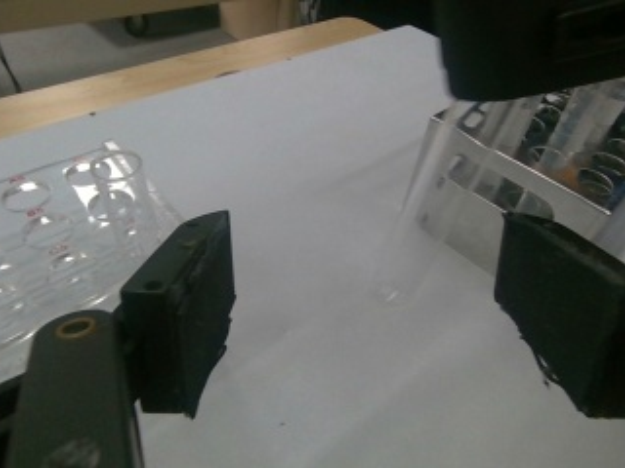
1. How far away does the point at (559, 320) sit from the point where this was shot?
[1] 49 millimeters
[2] 82 millimeters
[3] 30 millimeters
[4] 18 millimeters
2
2. How far apart, point to point, are the point at (430, 55) and the point at (223, 311)?
[1] 464 millimeters
[2] 863 millimeters
1
3. Where along the depth axis is the point at (463, 307), counting from the camera?
[1] 424 millimeters
[2] 236 millimeters
2
